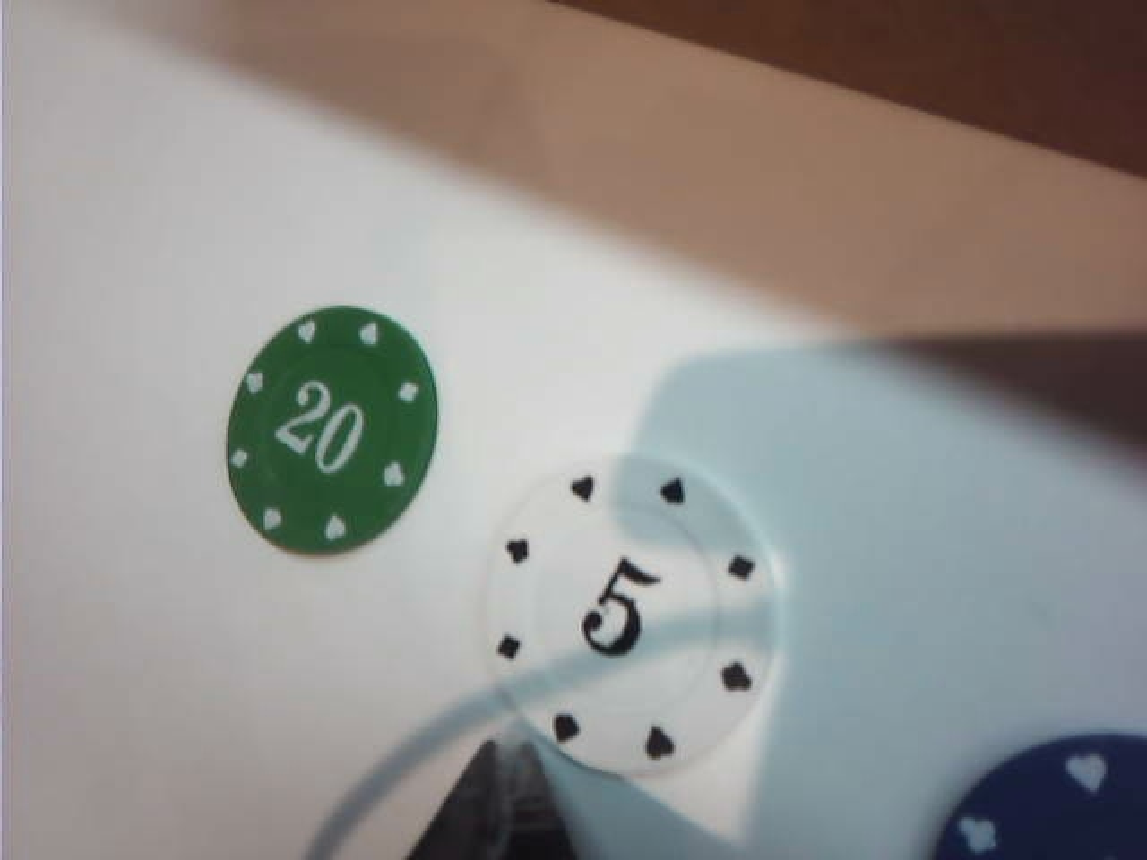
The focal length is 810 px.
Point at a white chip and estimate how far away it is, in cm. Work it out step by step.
Pixel: (631, 583)
Edge pixels: (629, 457), (629, 773)
Size in pixels = 773 - 457 = 316 px
Physical size ≈ 3.9 cm
Depth = focal length · physical size / size in pixels = 810 · 3.9 / 316 = 10.0 cm
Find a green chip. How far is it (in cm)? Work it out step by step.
Pixel: (332, 429)
Edge pixels: (302, 550), (362, 310)
Size in pixels = √((362 - 302)² + (550 - 310)²) = 247 px
Physical size ≈ 3.8 cm
Depth = focal length · physical size / size in pixels = 810 · 3.8 / 247 = 12.5 cm
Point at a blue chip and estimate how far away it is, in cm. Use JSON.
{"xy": [1069, 798], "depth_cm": 8.1}
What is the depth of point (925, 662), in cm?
9.0
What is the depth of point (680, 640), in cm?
10.0
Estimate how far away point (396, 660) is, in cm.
11.5
